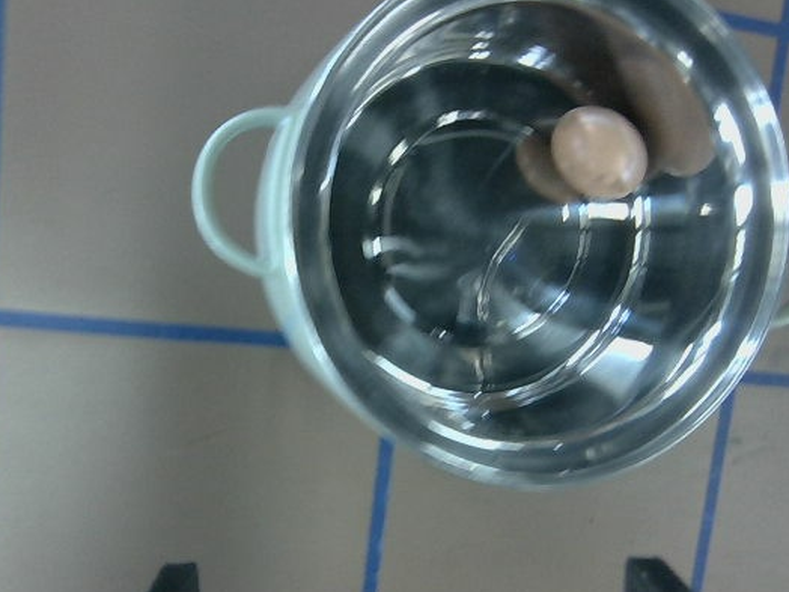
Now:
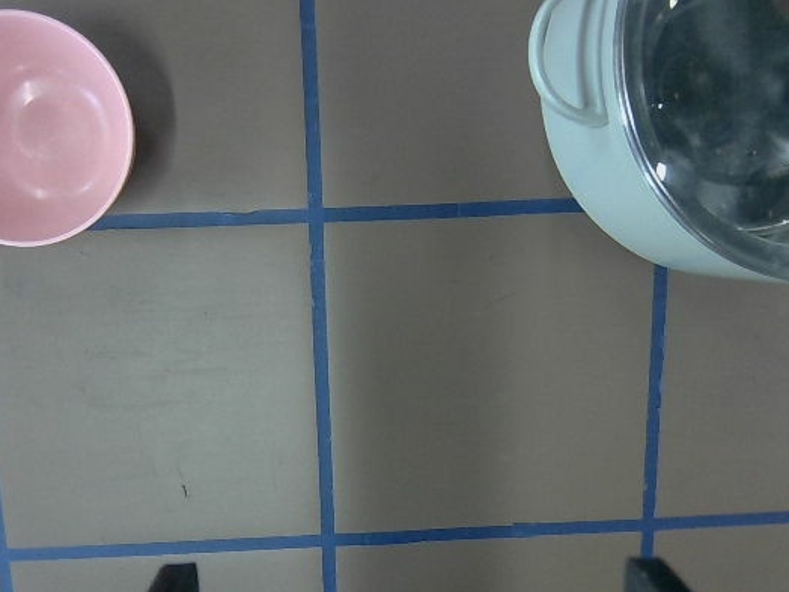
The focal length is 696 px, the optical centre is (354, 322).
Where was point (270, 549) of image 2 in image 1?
out of view
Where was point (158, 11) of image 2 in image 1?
out of view
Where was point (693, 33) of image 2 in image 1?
[424, 179]
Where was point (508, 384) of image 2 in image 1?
[202, 536]
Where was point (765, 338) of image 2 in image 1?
[492, 505]
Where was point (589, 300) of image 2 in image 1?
[304, 448]
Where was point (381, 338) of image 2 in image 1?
[51, 470]
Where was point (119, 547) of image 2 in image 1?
out of view
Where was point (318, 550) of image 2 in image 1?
out of view
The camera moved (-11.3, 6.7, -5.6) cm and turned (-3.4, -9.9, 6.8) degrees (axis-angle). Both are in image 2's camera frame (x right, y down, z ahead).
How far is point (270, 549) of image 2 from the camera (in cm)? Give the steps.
In image 1: out of view, so can't triangulate
Estimated depth ~ 51.6 cm
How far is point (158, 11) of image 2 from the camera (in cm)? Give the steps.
In image 1: out of view, so can't triangulate
Estimated depth ~ 45.0 cm
